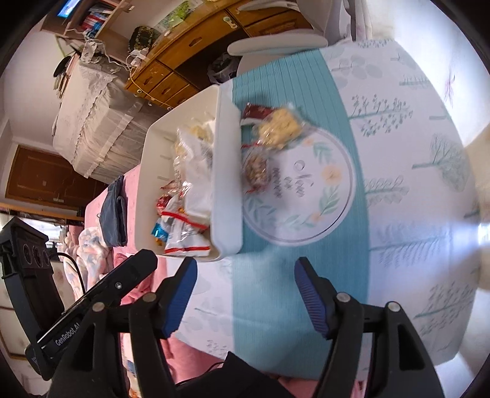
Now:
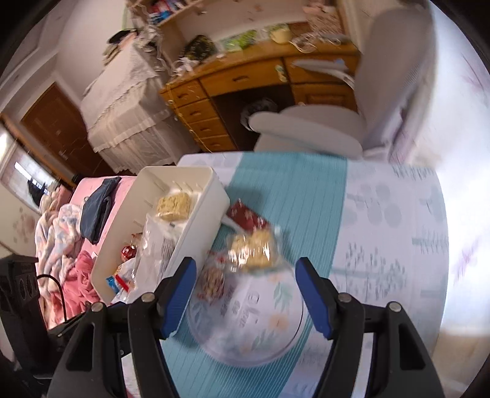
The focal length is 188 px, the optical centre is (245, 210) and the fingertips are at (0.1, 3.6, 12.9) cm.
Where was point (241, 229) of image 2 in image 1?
[260, 120]
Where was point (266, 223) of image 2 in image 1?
[279, 107]
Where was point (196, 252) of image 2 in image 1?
[231, 153]
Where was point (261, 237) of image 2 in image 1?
[281, 113]
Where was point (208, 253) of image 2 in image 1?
[241, 149]
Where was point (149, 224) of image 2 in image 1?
[182, 138]
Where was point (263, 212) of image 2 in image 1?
[272, 104]
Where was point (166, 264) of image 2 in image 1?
[211, 162]
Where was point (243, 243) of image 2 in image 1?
[269, 124]
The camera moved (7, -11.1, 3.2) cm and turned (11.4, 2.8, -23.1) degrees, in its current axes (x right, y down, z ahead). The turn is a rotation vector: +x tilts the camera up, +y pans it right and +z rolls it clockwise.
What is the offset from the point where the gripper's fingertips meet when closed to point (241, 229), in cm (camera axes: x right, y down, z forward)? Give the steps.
Match in image 1: (260, 120)
Lens distortion: too large to triangulate
Estimated depth ~ 30.9 cm
Right of the camera = (x - centre x) * depth / focal length = (241 - 245) * 30.9 / 188 = -0.7 cm
Down from the camera = (y - centre y) * depth / focal length = (229 - 210) * 30.9 / 188 = 3.1 cm
Offset = (right, down, depth) - fingertips = (-0.7, 3.1, 30.9) - (0.1, 3.6, 12.9) = (-0.8, -0.5, 18.0) cm
If I closed now, would that point be between the fingertips? no
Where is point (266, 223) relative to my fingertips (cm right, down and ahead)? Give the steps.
Match in image 1: (279, 107)
Lens distortion: too large to triangulate
Estimated depth ~ 30.8 cm
Right of the camera = (x - centre x) * depth / focal length = (266 - 245) * 30.8 / 188 = 3.4 cm
Down from the camera = (y - centre y) * depth / focal length = (223 - 210) * 30.8 / 188 = 2.1 cm
Offset = (right, down, depth) - fingertips = (3.4, 2.1, 30.8) - (0.1, 3.6, 12.9) = (3.3, -1.5, 17.9) cm
If I closed now, would that point be between the fingertips? no
